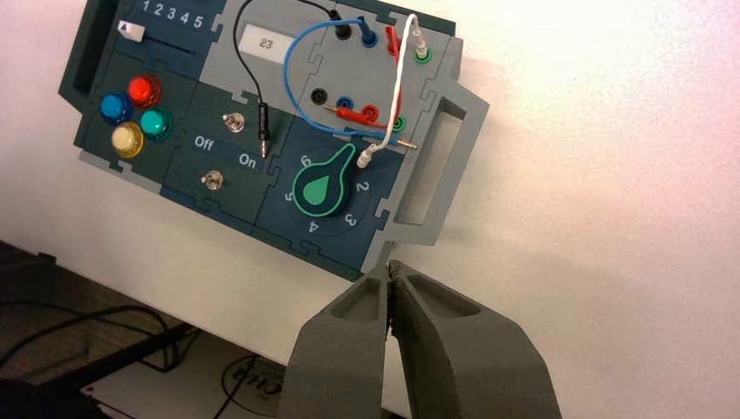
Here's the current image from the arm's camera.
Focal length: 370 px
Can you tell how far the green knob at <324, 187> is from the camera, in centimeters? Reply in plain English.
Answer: The green knob at <324, 187> lies at roughly 27.9 centimeters from the camera.
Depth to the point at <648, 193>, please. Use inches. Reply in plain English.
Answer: Measured from the camera, the point at <648, 193> is 12.4 inches away.
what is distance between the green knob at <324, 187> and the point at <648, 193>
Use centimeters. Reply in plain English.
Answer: The actual distance between the green knob at <324, 187> and the point at <648, 193> is close to 27.6 centimeters.
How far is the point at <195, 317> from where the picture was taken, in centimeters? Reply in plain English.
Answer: The camera is separated from the point at <195, 317> by 41.5 centimeters.
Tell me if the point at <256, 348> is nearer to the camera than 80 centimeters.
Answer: yes
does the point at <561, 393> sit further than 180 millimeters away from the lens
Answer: yes
